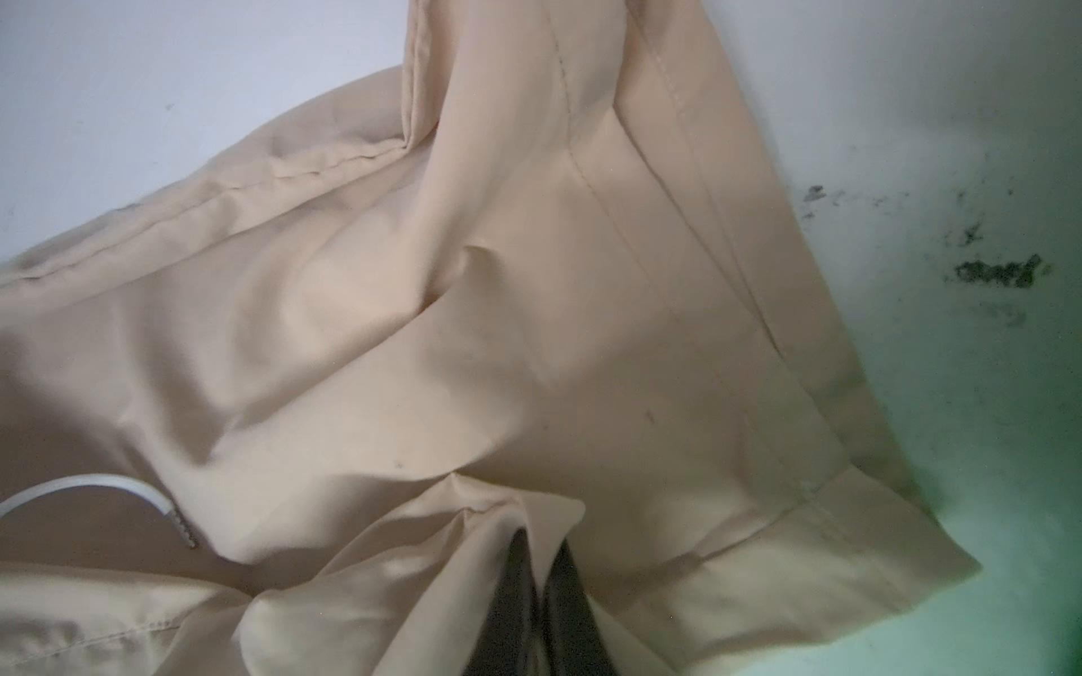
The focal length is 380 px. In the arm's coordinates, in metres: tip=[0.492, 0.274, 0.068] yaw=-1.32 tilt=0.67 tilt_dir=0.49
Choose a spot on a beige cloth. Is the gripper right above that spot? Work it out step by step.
Beige cloth: pixel (306, 292)
Where the gripper would land: (557, 503)
Error right in the image ≈ -0.099 m
Error up in the image ≈ 0.075 m
Image right, in the arm's axes = (cos(yaw), sin(yaw)) = (cos(-1.32), sin(-1.32)) = (0.248, -0.969)
Image up, in the arm's axes = (-sin(yaw), cos(yaw)) = (0.969, 0.248)
Move = error right × image right + error up × image up = -0.099 × (0.248, -0.969) + 0.075 × (0.969, 0.248) = (0.048, 0.115) m
Goal = tip + move = (0.492, 0.274) + (0.048, 0.115) = (0.540, 0.389) m
Distance to move = √(0.048² + 0.115²) = 0.125 m
Lined up (within 0.02 m)? 0.125 ≥ 0.02, so no
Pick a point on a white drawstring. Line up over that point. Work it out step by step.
White drawstring: pixel (129, 484)
Where the gripper would land: (557, 503)
Error right in the image ≈ -0.178 m
Error up in the image ≈ 0.003 m
Image right, in the arm's axes = (cos(yaw), sin(yaw)) = (cos(-1.32), sin(-1.32)) = (0.248, -0.969)
Image up, in the arm's axes = (-sin(yaw), cos(yaw)) = (0.969, 0.248)
Move = error right × image right + error up × image up = -0.178 × (0.248, -0.969) + 0.003 × (0.969, 0.248) = (-0.041, 0.173) m
Goal = tip + move = (0.492, 0.274) + (-0.041, 0.173) = (0.451, 0.447) m
Distance to move = √((-0.041)² + 0.173²) = 0.178 m
Lined up to begin with (within 0.02 m)? 0.178 ≥ 0.02, so no
